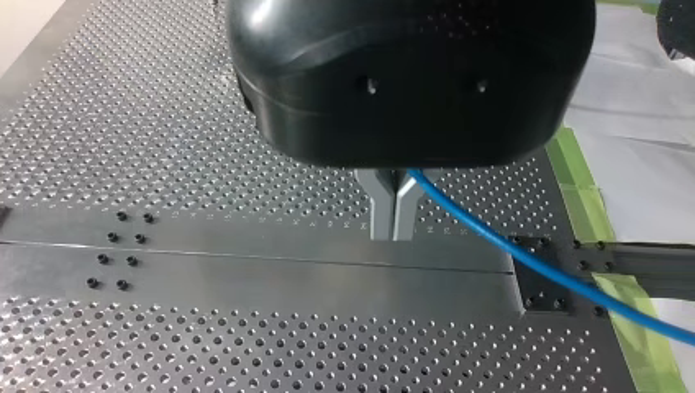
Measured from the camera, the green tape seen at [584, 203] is 63.5cm away.
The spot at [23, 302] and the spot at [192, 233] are 17.3cm apart.
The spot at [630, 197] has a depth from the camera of 65.0cm.
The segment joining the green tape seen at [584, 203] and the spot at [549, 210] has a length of 5.0cm.
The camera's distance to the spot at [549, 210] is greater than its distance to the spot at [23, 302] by 13.1cm.
